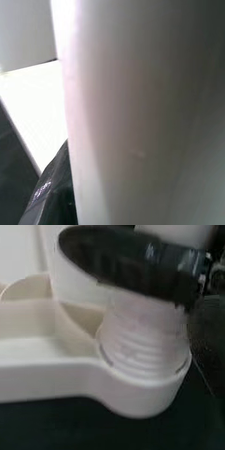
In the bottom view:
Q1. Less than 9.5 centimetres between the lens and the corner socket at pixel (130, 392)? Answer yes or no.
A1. No.

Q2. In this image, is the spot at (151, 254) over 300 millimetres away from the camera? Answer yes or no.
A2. No.

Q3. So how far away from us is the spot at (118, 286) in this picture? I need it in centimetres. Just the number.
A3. 14.8

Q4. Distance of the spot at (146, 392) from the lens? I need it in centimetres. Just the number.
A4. 19.8

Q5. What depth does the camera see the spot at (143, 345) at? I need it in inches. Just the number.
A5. 7.5

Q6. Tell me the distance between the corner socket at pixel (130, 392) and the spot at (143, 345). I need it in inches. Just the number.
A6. 1.0

